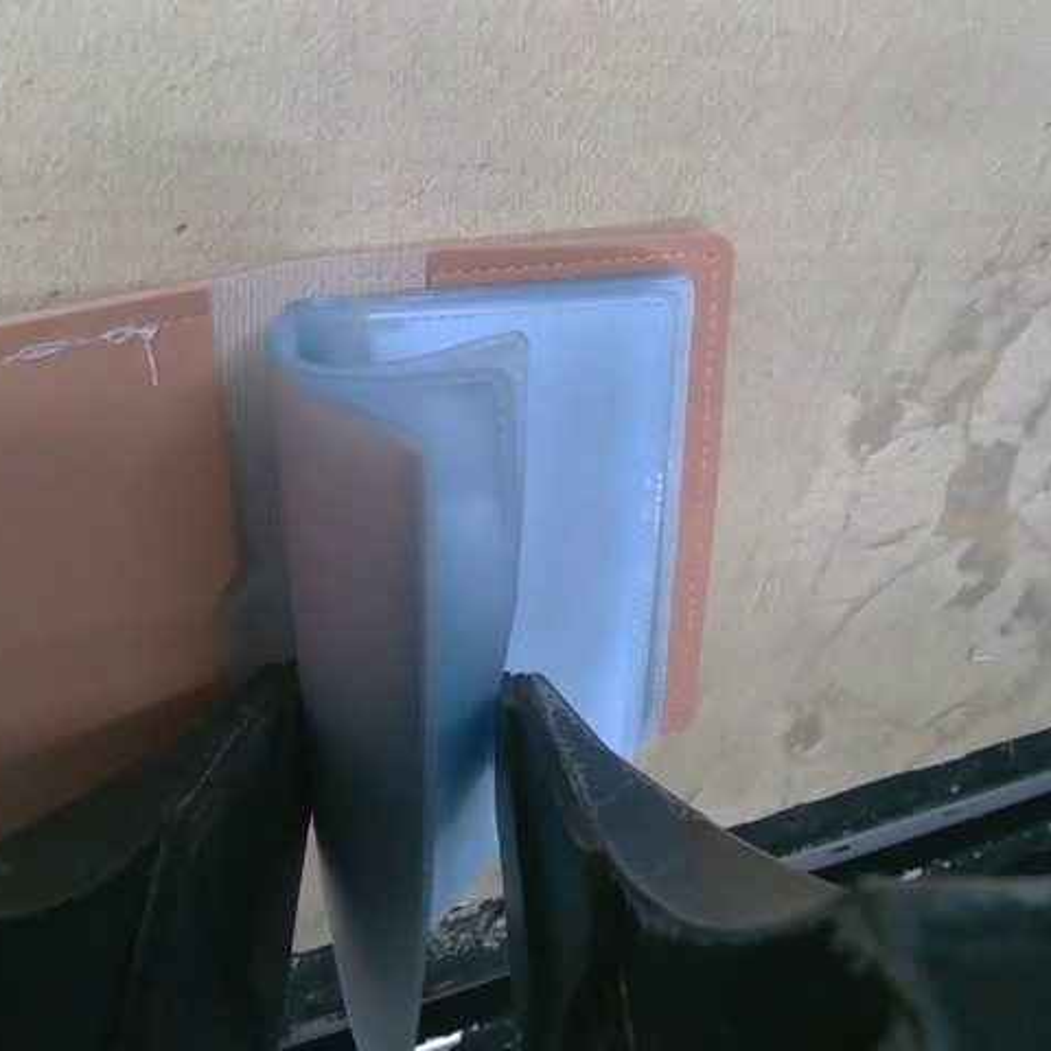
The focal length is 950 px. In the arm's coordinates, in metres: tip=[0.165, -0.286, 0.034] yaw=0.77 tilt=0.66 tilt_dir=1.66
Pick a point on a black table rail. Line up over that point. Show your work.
Black table rail: at (1045, 811)
Where the gripper would land: (405, 686)
Gap right in the image ≈ 0.241 m
Gap up in the image ≈ -0.118 m
Image right, in the arm's axes = (cos(yaw), sin(yaw)) = (cos(0.77), sin(0.77)) = (0.718, 0.696)
Image up, in the arm's axes = (-sin(yaw), cos(yaw)) = (-0.696, 0.718)
Move = gap right × image right + gap up × image up = 0.241 × (0.718, 0.696) + (-0.118) × (-0.696, 0.718) = (0.255, 0.083) m
Goal = tip + move = (0.165, -0.286) + (0.255, 0.083) = (0.420, -0.203) m
Length of the move = √(0.255² + 0.083²) = 0.268 m
Lined up already (within 0.02 m)? 0.268 ≥ 0.02, so no
